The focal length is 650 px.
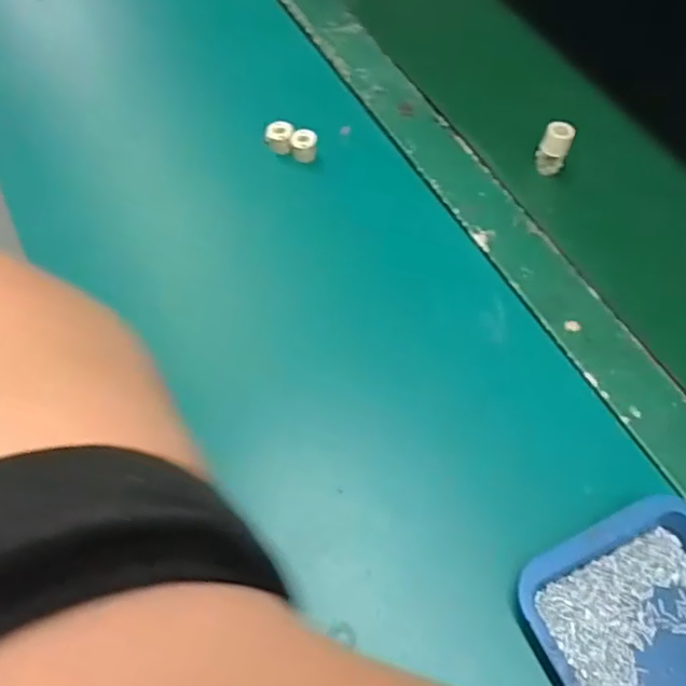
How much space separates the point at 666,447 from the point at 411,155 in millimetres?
292

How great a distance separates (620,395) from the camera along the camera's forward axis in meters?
0.43

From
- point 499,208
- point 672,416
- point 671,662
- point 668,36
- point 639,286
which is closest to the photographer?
point 671,662

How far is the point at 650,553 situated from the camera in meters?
0.37

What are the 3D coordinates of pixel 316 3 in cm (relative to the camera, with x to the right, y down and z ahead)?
(-2.6, -33.1, 63.5)

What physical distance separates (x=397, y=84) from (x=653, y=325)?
30.4cm

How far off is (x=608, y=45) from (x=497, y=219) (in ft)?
1.51

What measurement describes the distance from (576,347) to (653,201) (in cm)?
21.3

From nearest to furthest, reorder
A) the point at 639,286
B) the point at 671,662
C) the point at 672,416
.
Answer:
the point at 671,662 < the point at 672,416 < the point at 639,286

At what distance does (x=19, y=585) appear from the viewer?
2.39 inches

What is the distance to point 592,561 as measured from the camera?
37.0cm

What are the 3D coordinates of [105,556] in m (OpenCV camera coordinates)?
(-0.024, 0.021, 0.065)

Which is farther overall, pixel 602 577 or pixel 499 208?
pixel 499 208

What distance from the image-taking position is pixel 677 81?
75.6 cm

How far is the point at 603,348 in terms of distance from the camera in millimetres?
446

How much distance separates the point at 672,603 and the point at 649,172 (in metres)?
0.38

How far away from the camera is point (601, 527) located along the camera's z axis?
1.221ft

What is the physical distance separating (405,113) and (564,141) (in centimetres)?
13.6

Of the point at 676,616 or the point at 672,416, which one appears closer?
the point at 676,616

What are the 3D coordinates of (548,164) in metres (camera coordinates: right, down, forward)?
(0.166, -0.144, 0.526)

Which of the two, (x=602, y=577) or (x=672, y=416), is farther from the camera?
(x=672, y=416)

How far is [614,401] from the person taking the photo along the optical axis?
426 millimetres

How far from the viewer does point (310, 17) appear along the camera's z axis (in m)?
0.62
